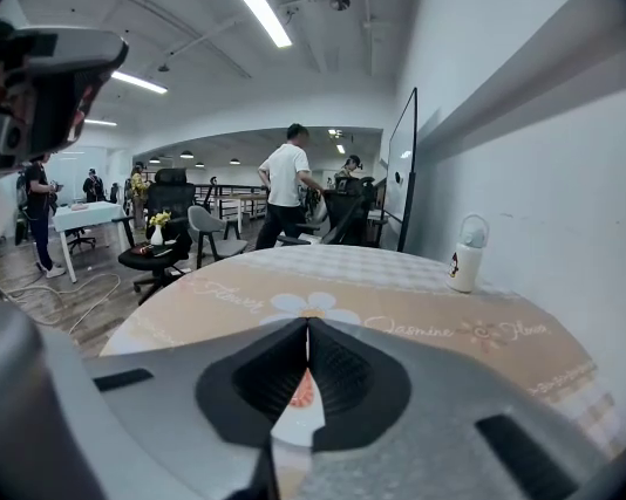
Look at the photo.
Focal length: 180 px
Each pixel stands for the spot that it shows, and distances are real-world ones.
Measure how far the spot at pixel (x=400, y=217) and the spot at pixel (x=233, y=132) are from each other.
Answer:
Approximately 398.2 centimetres.
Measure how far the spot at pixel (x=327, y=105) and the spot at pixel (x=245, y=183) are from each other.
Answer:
Approximately 385.6 centimetres.
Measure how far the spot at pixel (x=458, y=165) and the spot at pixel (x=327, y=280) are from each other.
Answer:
Approximately 116.2 centimetres.
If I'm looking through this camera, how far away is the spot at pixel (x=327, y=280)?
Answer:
Close to 48.3 centimetres.
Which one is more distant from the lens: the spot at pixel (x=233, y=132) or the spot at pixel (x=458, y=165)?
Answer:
the spot at pixel (x=233, y=132)
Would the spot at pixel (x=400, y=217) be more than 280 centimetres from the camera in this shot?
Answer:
Nope.
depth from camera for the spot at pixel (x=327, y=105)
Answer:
259.0 centimetres or so.
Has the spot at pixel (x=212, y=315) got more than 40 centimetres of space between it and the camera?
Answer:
Nope.
